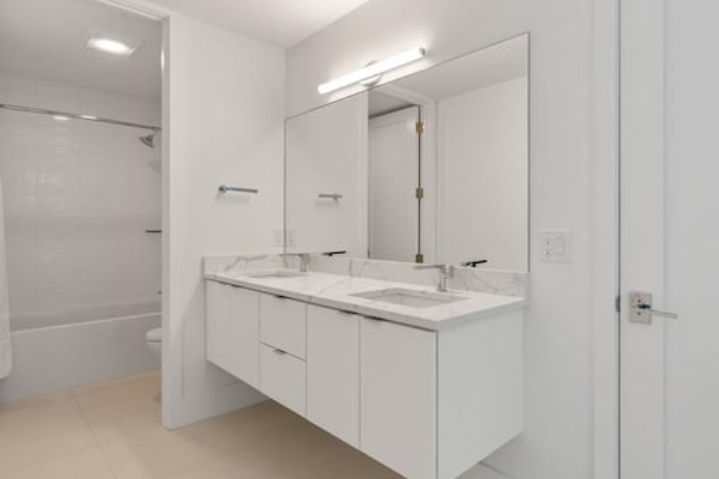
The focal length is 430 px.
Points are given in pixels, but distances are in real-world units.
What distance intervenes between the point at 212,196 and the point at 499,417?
6.69 feet

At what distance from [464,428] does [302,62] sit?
2438 mm

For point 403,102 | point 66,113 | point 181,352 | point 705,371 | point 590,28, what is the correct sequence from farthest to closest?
point 66,113
point 181,352
point 403,102
point 590,28
point 705,371

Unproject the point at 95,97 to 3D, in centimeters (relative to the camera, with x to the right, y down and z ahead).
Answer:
(-226, -122, 387)

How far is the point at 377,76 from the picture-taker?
226 centimetres

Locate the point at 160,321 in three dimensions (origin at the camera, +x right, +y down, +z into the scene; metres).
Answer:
(-1.59, 0.66, 3.58)

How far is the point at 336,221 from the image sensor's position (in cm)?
262

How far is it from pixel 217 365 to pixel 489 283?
172cm

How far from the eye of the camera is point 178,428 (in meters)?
2.53

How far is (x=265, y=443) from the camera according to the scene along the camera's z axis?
2.34 meters

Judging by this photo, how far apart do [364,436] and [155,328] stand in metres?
2.27

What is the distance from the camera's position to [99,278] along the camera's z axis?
12.9 feet

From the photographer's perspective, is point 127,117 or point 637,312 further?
point 127,117

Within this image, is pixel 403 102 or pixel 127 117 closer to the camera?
pixel 403 102

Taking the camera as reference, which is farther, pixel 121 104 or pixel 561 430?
pixel 121 104

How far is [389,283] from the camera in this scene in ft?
7.15

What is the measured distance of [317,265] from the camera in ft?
9.16

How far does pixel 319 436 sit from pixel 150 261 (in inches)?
103

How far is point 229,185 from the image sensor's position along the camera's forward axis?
9.03 feet

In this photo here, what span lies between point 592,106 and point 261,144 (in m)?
2.10

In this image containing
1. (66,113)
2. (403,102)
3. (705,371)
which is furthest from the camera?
(66,113)

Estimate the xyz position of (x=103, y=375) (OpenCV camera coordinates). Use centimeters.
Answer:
(-187, 100, 333)

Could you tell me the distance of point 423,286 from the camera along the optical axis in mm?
2038
